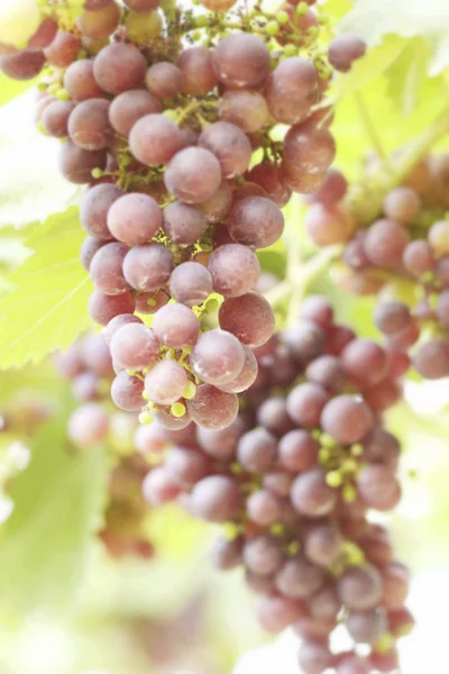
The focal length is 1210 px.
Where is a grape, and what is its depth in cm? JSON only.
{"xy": [241, 61], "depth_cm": 38.2}
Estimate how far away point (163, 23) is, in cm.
39.7
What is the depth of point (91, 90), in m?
0.39
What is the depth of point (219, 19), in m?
0.40
